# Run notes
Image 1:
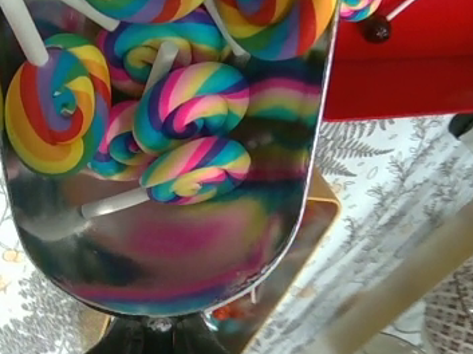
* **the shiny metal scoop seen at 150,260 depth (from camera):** 10.4 centimetres
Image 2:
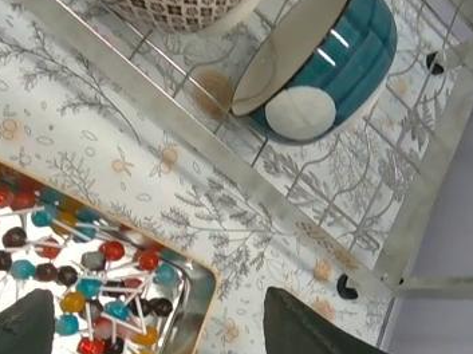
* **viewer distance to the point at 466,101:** 50.2 centimetres
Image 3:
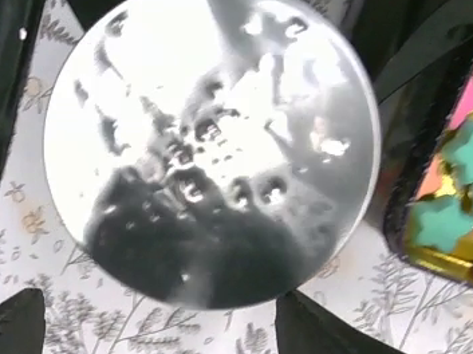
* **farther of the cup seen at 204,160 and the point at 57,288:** The point at 57,288
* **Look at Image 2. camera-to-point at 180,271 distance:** 37.5 centimetres
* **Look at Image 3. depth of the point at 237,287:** 13.8 centimetres
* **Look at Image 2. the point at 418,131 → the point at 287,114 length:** 27.2 centimetres
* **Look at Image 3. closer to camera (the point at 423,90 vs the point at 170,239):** The point at 170,239
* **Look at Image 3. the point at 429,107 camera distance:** 21.9 centimetres
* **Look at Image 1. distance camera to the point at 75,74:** 8.9 centimetres
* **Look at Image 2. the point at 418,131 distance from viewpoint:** 55.5 centimetres
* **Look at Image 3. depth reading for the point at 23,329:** 12.0 centimetres
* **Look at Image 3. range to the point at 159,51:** 12.8 centimetres
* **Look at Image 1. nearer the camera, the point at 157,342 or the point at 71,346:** The point at 157,342
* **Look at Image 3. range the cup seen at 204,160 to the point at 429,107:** 12.2 centimetres
